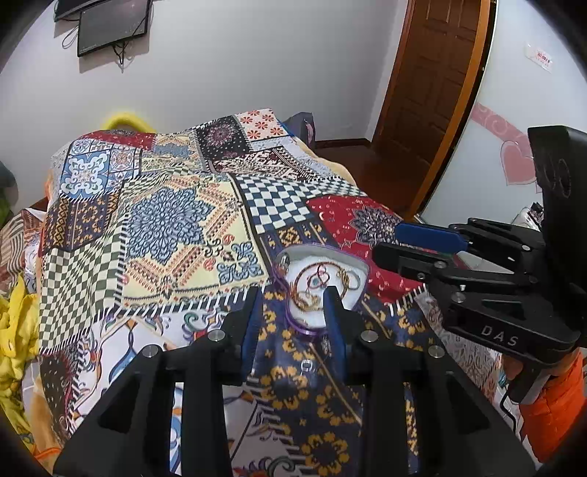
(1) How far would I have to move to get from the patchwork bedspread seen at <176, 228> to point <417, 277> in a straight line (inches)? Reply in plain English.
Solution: Measured point to point, the patchwork bedspread seen at <176, 228> and point <417, 277> are 10.3 in apart.
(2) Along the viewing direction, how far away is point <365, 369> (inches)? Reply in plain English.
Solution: Point <365, 369> appears at a camera distance of 2.6 in.
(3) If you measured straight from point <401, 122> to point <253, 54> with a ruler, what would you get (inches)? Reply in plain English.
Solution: The straight-line distance between point <401, 122> and point <253, 54> is 52.2 in.
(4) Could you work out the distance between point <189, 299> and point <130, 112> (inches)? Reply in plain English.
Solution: Between point <189, 299> and point <130, 112>, the distance is 50.0 in.
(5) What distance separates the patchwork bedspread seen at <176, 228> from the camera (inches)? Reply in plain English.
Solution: The patchwork bedspread seen at <176, 228> sits 10.0 in from the camera.
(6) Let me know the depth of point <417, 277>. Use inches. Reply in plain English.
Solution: Relative to the camera, point <417, 277> sits at a depth of 4.5 in.
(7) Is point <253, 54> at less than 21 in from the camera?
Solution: No
